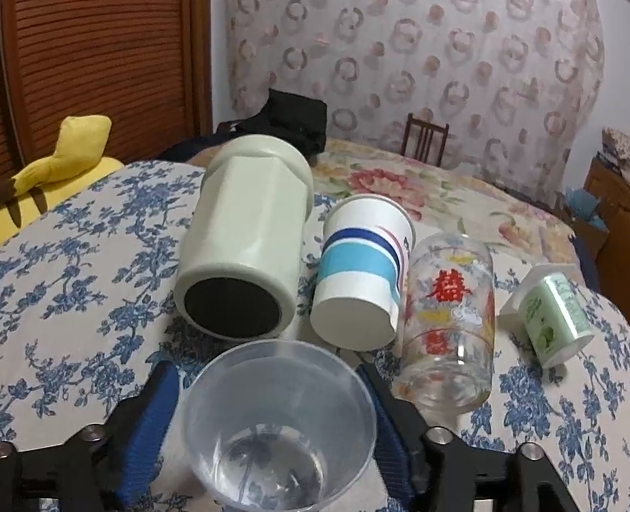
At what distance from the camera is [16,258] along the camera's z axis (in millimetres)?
231

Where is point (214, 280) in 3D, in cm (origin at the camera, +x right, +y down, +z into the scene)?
(-5.0, 1.2, 16.2)

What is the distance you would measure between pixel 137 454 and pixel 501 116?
209.6cm

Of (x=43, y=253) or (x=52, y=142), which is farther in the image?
(x=52, y=142)

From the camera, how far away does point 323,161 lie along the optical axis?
1.182m

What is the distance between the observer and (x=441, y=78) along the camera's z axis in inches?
64.32

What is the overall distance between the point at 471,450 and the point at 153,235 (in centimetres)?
29.0

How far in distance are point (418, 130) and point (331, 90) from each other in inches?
22.13

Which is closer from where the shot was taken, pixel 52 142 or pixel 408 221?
pixel 408 221

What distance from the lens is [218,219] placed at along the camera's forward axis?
0.180 meters

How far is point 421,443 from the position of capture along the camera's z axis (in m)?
0.073

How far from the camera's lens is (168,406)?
0.090 metres

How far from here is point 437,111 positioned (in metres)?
1.746

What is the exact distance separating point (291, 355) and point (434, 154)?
6.634 feet

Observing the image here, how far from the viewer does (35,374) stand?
0.492ft

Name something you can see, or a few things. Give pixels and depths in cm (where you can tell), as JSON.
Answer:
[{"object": "small green-labelled tub", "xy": [549, 313], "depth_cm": 20.1}, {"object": "bed", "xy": [17, 300], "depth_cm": 19.4}, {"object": "glass", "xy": [449, 316]}, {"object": "upright clear plastic cup", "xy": [280, 426]}, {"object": "striped paper cup", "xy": [357, 273], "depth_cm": 18.6}, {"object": "grey-green mug", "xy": [244, 240], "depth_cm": 17.0}]

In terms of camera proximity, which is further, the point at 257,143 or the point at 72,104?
the point at 72,104

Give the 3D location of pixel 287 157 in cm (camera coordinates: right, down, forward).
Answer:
(-1.9, -7.2, 23.8)
